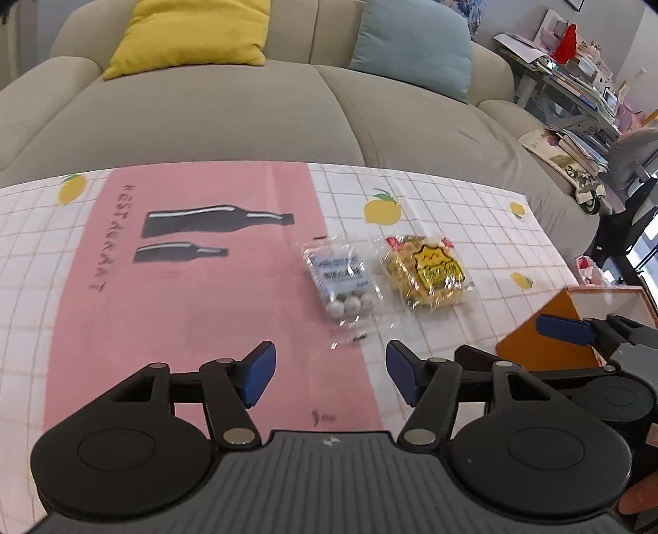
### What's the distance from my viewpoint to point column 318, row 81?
27.5 in

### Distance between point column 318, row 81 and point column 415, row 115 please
10.7 in

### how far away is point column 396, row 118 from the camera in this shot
24.6 in

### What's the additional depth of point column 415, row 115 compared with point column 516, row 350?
15.5 in

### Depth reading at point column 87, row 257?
10.0 in

